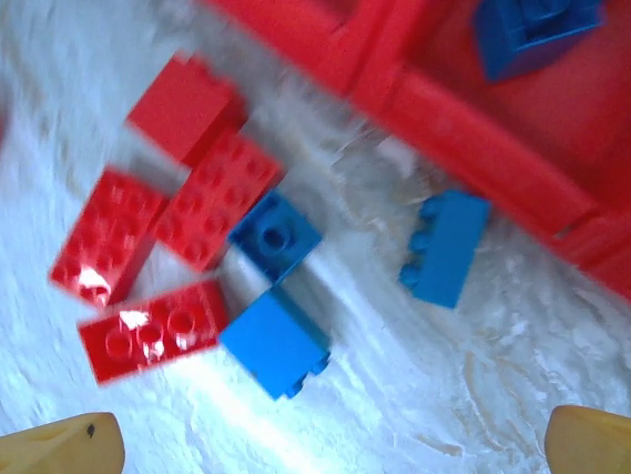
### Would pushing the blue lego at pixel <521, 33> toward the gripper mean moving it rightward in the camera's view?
No

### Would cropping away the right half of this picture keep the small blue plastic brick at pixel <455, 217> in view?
No

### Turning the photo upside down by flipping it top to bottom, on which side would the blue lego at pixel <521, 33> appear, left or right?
Right

